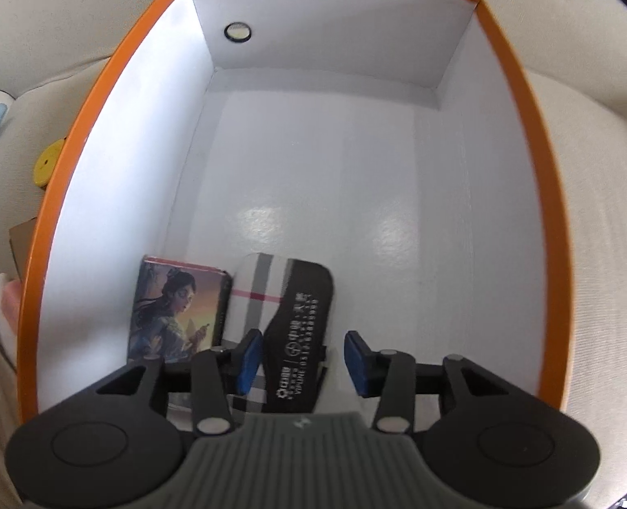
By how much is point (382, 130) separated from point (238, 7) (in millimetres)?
139

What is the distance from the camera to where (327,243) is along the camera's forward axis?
7.59 inches

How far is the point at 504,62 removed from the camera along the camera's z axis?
11.8 cm

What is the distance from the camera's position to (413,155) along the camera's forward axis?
8.10 inches

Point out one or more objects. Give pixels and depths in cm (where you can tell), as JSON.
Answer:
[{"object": "illustrated card box", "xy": [178, 312]}, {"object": "box floor", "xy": [350, 174], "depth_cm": 20.4}, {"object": "orange box", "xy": [85, 125]}]

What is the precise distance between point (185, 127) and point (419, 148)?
17.5 centimetres

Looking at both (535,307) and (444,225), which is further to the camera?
(444,225)

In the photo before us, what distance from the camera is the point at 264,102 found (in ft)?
0.727

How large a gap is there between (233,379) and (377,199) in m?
0.150

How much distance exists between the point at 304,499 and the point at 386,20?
24.0 centimetres

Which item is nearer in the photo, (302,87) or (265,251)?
(265,251)

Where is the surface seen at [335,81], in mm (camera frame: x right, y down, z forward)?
(18, -143, 224)

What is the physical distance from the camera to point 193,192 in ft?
0.670

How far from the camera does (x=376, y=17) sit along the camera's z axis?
6.29 inches

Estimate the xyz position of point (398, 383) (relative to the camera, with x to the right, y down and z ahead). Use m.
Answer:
(0.023, 0.034, 0.074)

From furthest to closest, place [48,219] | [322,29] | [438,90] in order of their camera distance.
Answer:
[438,90] > [322,29] > [48,219]

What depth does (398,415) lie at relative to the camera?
0.194 ft

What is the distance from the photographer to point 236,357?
95 millimetres
